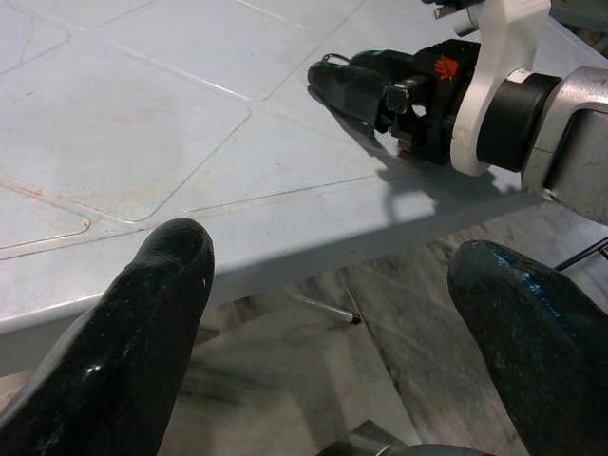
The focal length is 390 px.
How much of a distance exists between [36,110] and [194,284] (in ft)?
0.54

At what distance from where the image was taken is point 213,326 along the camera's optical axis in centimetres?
86.0

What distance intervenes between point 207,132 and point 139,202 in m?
0.06

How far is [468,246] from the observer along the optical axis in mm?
95

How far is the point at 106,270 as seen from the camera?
15.3cm

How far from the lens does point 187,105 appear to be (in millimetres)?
218

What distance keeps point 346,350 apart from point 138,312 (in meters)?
0.89

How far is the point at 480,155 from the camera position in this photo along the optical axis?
0.634 ft

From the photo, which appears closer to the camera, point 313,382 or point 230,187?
point 230,187

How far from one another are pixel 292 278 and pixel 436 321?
91.0 centimetres

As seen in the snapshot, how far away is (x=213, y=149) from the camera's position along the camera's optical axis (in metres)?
0.20

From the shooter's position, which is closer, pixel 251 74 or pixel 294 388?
pixel 251 74

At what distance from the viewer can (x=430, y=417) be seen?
884mm

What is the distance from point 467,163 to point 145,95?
0.18 meters

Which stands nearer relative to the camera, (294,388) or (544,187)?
(544,187)

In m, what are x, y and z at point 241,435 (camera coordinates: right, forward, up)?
(-0.137, 0.791, -0.425)

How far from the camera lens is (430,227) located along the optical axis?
0.23 m

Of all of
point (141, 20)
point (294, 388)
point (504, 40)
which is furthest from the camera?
point (294, 388)

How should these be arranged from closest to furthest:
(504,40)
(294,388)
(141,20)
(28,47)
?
1. (504,40)
2. (28,47)
3. (141,20)
4. (294,388)

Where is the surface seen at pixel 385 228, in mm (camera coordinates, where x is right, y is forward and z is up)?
(41, 205, 0)

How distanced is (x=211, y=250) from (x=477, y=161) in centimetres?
15.5

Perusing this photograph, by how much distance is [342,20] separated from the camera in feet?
1.08

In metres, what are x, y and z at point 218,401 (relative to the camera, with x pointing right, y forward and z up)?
(-0.187, 0.807, -0.361)
